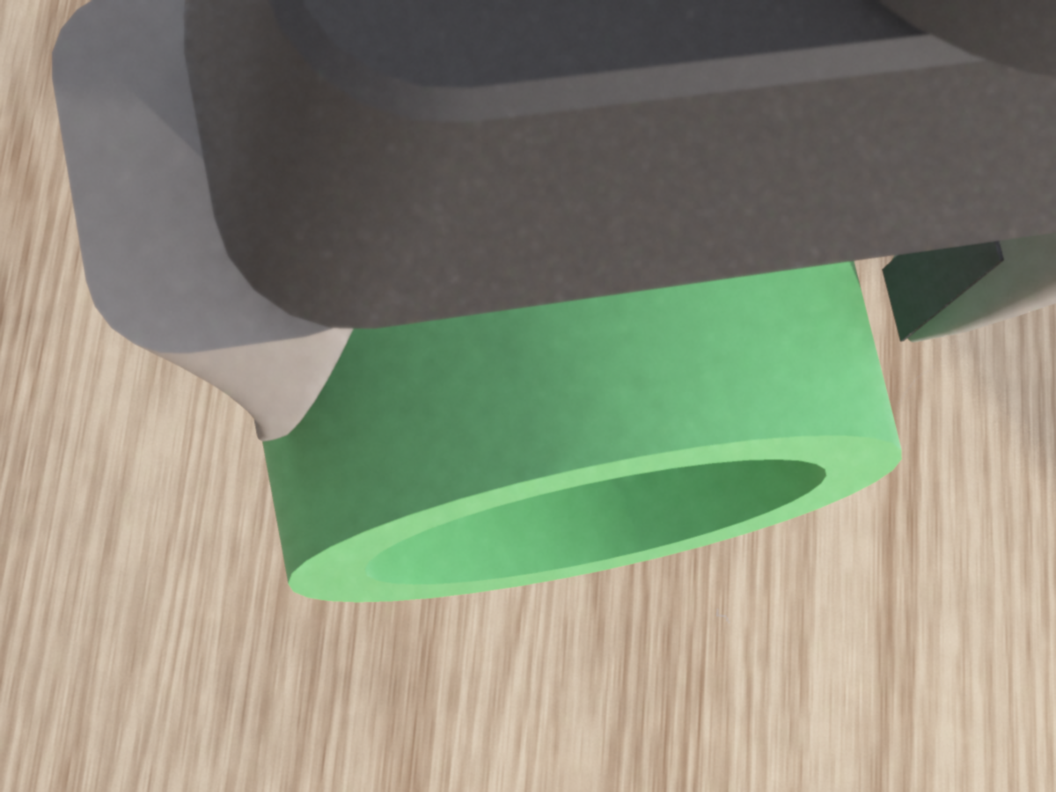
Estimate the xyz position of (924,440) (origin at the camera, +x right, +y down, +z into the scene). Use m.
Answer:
(0.131, 0.015, 0.738)

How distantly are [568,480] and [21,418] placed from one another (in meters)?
0.42

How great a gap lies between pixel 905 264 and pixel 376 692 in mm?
367

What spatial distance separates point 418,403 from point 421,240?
0.12 m

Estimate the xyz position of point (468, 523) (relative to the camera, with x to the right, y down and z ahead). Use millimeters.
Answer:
(-10, 22, 393)

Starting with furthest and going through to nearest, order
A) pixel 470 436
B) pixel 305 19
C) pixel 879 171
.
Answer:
pixel 470 436 > pixel 879 171 > pixel 305 19

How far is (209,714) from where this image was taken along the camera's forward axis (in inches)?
26.59

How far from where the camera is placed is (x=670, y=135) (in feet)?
0.61

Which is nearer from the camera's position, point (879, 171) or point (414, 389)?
point (879, 171)

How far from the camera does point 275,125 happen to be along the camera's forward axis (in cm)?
18.7

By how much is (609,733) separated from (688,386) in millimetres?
385

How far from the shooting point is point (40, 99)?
0.76 m

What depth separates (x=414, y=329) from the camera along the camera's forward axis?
0.32m

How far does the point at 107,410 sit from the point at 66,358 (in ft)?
0.07

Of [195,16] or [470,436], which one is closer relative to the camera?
[195,16]

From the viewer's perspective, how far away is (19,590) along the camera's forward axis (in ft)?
2.25

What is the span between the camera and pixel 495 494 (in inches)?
12.45

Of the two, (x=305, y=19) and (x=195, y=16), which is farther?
(x=195, y=16)

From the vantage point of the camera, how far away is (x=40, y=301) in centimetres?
72.5

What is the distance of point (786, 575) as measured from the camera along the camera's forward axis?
28.08 inches

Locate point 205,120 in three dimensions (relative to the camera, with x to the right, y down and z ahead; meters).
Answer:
(-0.032, -0.027, 0.219)

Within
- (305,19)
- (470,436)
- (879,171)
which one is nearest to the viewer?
(305,19)
